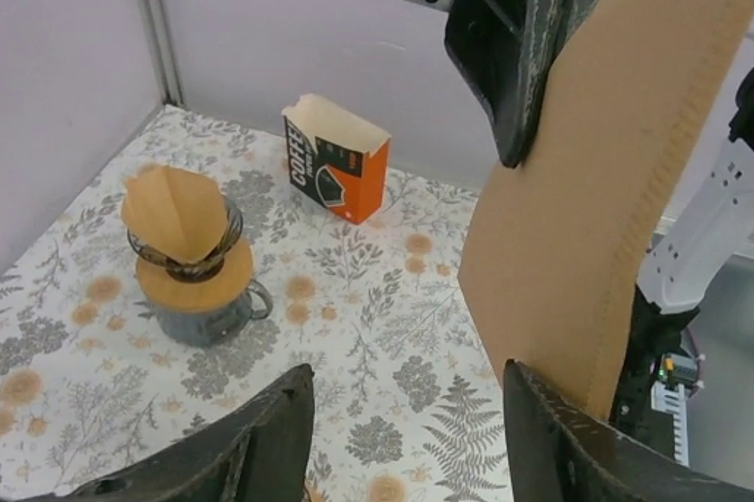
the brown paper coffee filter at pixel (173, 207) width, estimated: 10.7 cm
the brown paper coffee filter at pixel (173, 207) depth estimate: 57.0 cm
